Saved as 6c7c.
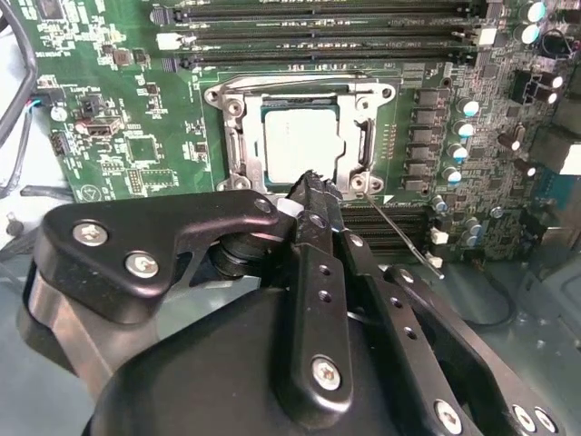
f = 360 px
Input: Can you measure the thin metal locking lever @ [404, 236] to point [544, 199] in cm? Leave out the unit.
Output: 9.0
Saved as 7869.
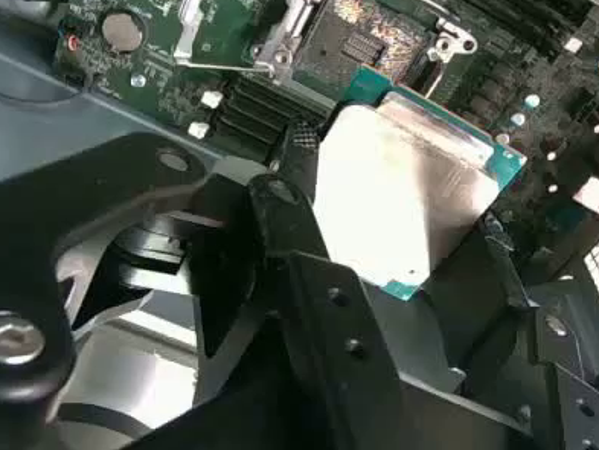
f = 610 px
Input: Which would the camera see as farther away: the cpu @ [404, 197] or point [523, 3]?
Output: point [523, 3]
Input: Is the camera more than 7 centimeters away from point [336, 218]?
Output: Yes
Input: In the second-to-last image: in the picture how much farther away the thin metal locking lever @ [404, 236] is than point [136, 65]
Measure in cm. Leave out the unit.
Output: 4.9
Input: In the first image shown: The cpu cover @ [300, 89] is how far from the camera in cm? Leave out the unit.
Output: 19.2
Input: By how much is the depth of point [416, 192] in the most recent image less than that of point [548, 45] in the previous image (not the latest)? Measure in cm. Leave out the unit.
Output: 3.4
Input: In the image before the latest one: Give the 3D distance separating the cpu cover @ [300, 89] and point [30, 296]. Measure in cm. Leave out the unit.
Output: 15.7
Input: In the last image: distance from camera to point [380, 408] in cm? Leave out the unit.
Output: 7.0
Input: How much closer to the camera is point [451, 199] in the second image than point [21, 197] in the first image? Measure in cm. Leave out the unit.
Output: 10.2
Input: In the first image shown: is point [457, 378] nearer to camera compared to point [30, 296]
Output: No
